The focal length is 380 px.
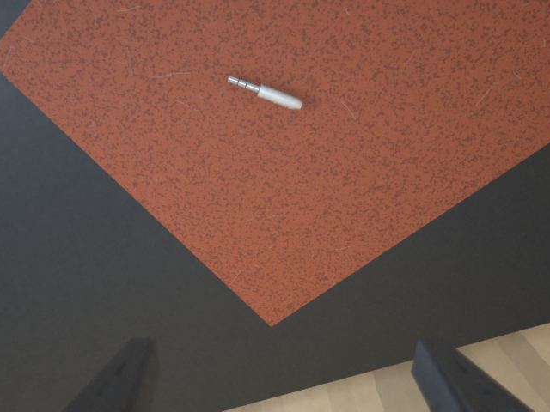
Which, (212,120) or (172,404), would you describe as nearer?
(212,120)

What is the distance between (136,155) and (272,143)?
5.39 inches

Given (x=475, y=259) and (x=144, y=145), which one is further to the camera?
(x=475, y=259)

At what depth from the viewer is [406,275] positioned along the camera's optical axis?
43.7 cm

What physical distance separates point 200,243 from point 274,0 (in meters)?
0.248

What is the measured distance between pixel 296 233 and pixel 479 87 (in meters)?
0.221

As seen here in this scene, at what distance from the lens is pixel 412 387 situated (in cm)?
60.4

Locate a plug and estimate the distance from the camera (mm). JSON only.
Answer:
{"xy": [270, 93], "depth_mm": 339}

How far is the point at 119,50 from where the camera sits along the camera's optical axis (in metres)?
0.330

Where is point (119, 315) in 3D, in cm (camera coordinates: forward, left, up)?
(44.7, 19.0, -13.3)

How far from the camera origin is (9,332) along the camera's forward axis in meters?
0.452

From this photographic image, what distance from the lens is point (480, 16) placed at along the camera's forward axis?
0.334 m

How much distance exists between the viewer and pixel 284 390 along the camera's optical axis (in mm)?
504

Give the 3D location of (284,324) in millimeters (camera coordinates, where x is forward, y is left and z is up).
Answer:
(460, -10, -144)

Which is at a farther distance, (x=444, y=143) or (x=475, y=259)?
(x=475, y=259)

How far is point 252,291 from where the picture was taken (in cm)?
43.9

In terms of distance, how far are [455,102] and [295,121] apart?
14.9cm

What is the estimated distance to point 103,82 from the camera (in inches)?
13.41
